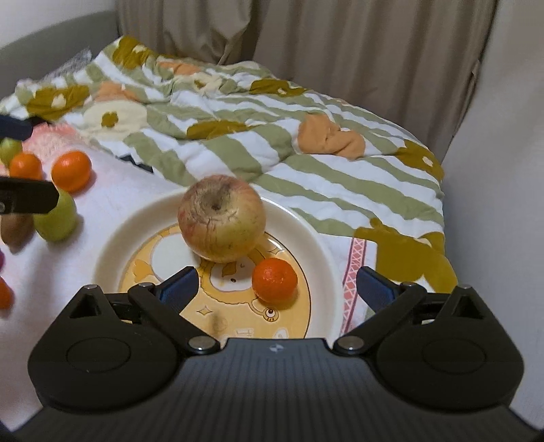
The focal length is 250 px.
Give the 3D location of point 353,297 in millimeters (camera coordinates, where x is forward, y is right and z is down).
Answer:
(215, 71, 81)

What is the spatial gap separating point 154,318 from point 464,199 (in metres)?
0.971

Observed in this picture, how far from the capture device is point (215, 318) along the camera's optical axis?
7.18 inches

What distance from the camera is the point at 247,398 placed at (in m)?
0.039

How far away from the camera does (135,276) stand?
19.0cm

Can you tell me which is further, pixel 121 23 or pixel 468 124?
pixel 121 23

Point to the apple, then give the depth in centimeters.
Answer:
(222, 218), 18.1 centimeters

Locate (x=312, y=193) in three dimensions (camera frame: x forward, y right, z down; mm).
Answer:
(585, 87, -36)

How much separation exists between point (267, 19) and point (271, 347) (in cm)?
135.4

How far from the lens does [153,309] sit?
71 millimetres

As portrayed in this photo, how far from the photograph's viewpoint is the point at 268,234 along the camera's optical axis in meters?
0.243

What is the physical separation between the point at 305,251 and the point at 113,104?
2.781 feet

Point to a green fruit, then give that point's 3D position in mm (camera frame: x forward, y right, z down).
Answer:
[56, 219], at (178, -212, 10)

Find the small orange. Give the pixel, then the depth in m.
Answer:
[274,279], 0.185 m

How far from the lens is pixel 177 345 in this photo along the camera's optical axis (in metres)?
0.057

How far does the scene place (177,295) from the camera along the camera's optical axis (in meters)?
0.103

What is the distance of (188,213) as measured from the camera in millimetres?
185

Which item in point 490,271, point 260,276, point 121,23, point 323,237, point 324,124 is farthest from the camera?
point 121,23

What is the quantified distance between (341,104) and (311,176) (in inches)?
21.86

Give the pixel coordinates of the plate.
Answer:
[316,252]

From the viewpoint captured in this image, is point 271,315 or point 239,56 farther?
point 239,56
